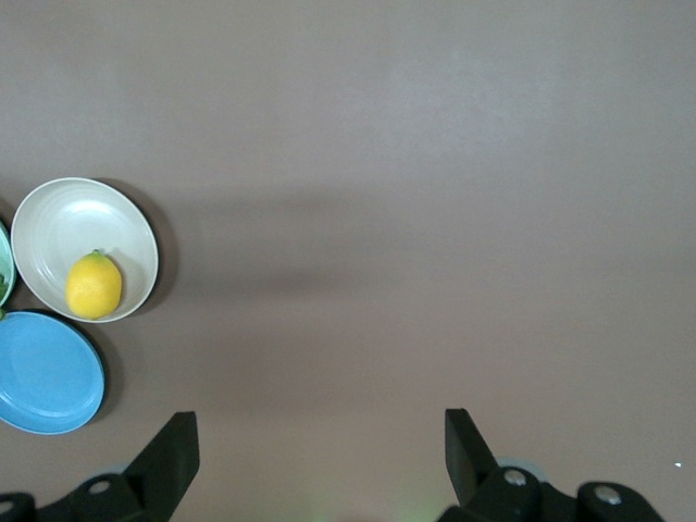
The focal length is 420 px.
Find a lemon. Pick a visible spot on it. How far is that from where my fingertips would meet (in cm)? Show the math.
Where the fingertips would meet: at (323, 415), depth: about 16.4 cm
Lemon: at (92, 285), depth: about 51.8 cm
Ahead = object depth - fingertip depth = 51.8 - 16.4 = 35.4 cm
Right of the fingertips: about -30.9 cm
Down from the fingertips: about -3.2 cm
Distance = sqrt(ahead^2 + right^2 + down^2) = sqrt(35.4^2 + (-30.9)^2 + (-3.2)^2) = 47.1 cm
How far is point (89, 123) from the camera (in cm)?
53.7
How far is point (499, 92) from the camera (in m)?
0.505
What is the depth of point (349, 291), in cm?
57.1
